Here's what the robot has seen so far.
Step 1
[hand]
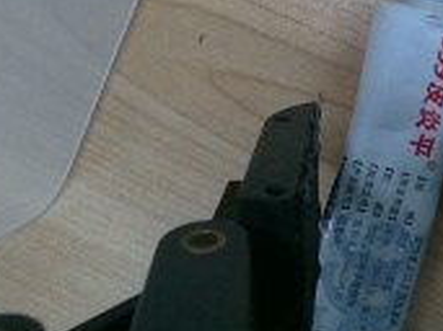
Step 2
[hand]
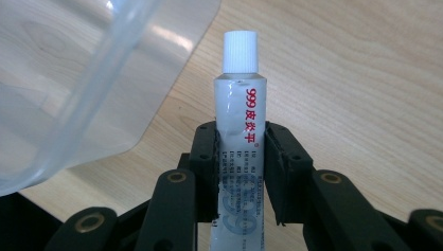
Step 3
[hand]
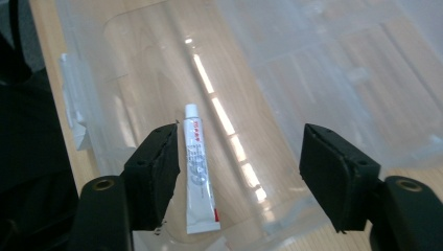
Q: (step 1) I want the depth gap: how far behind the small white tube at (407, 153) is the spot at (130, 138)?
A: 5.0 centimetres
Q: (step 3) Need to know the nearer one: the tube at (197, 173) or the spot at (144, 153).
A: the spot at (144, 153)
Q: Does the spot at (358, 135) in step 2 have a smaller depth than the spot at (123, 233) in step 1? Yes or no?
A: no
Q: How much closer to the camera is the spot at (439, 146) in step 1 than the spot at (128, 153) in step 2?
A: 11.6 centimetres
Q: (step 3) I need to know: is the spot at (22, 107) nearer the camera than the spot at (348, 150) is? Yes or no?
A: no
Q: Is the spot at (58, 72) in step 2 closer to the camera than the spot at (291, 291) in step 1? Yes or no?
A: no
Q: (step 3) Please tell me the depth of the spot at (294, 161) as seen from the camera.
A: 26.0 centimetres
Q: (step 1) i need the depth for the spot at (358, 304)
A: 9.1 centimetres
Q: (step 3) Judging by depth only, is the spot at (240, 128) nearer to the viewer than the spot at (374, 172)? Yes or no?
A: no
